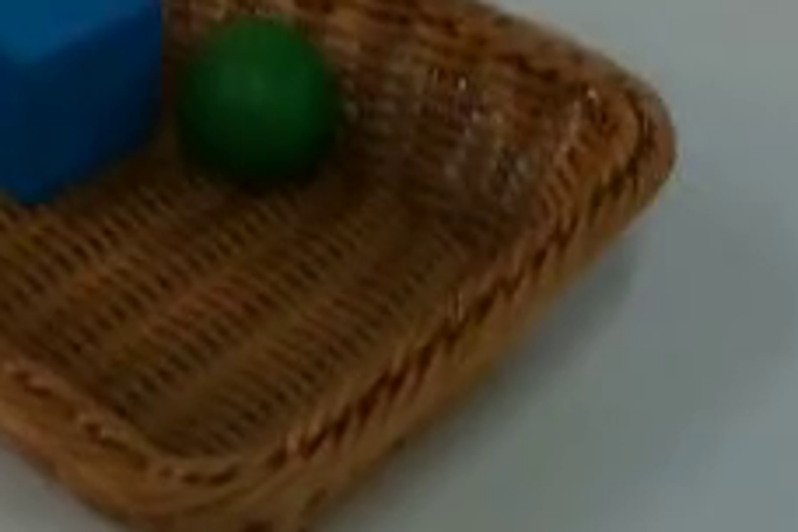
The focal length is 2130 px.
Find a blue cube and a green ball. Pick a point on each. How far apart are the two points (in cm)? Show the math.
Blue cube: pixel (36, 36), depth ≈ 55.2 cm
Green ball: pixel (260, 103), depth ≈ 57.4 cm
Difference across the image ≈ 5.9 cm
Depth difference = 57.4 - 55.2 = 2.2 cm
Total distance = sqrt(difference across the image^2 + depth difference^2) = sqrt(5.9^2 + 2.2^2) = 6.3 cm
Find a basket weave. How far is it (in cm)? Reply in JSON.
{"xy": [208, 351], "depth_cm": 55.6}
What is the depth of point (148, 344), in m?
0.557
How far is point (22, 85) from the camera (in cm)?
55.1
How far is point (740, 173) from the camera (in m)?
0.640
